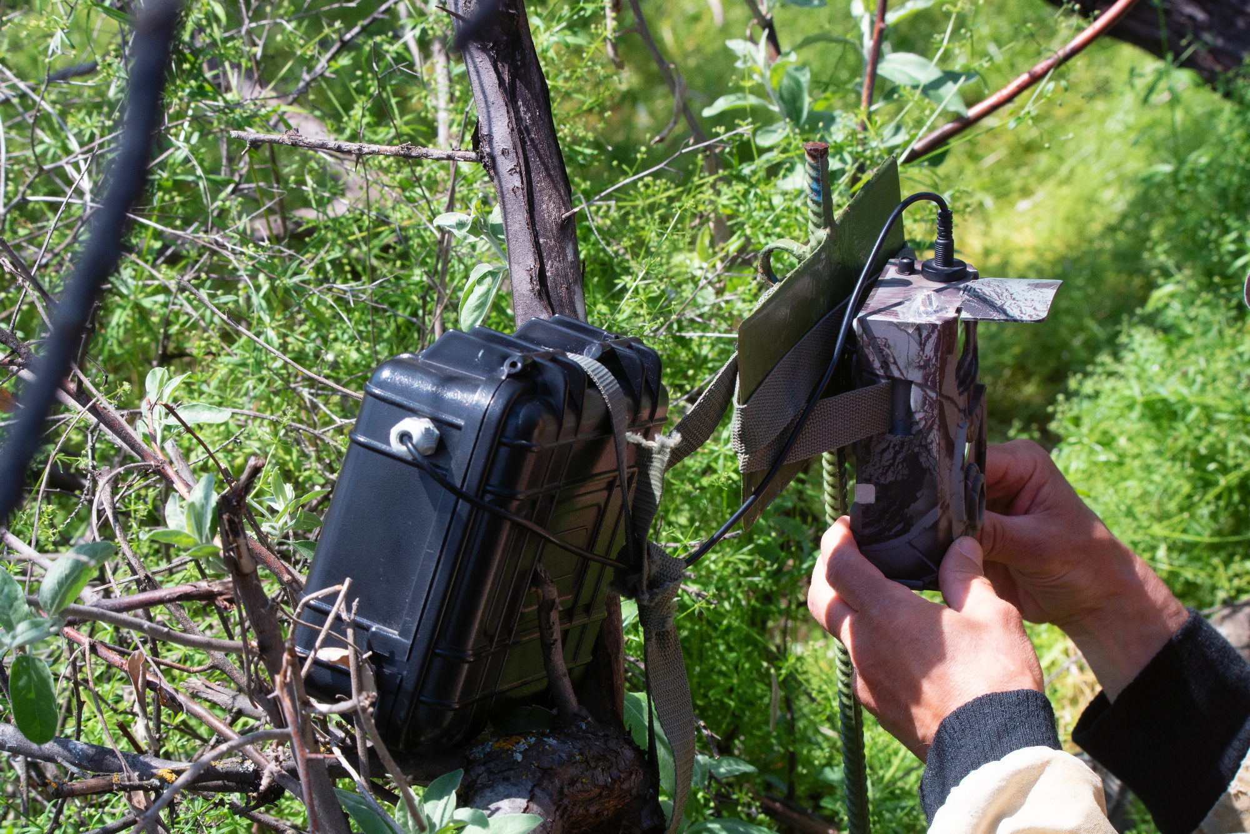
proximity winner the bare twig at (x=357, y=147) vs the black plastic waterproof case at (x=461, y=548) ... the black plastic waterproof case
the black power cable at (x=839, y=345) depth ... 75.1 cm
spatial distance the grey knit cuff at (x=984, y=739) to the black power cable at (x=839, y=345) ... 23.8 cm
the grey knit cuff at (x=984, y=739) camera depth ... 71.4 cm
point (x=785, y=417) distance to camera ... 74.8 cm
